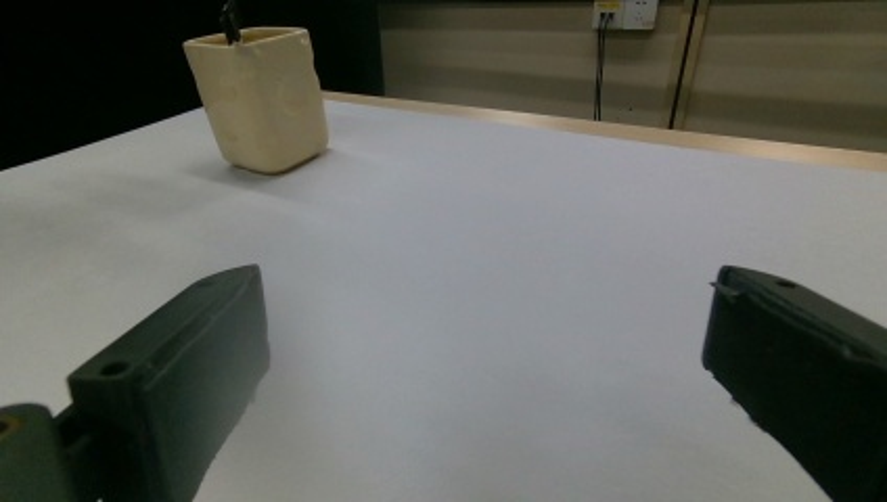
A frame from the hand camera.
gripper opening for the cup at column 256, row 80: 9.6 centimeters
